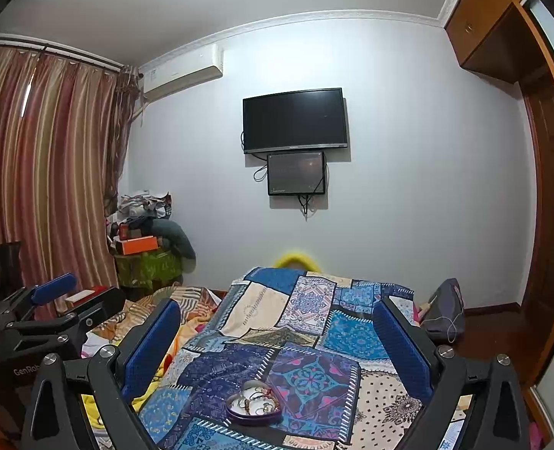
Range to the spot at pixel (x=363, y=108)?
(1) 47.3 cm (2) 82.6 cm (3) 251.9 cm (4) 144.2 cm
4
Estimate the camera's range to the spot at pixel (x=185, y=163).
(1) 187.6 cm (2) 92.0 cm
1
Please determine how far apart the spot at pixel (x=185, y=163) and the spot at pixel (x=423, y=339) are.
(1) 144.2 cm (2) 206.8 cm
2
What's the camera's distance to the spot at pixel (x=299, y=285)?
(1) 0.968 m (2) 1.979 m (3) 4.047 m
1
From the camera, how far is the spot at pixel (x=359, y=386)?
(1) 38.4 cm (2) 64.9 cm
1
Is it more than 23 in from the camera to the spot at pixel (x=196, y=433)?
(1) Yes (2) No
2
